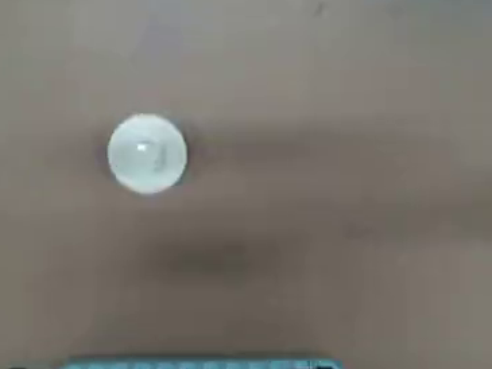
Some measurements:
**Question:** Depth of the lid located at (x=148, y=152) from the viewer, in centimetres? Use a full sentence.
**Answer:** The camera is separated from the lid located at (x=148, y=152) by 39.7 cm.

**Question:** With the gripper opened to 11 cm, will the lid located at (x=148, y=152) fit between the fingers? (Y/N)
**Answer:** Y.

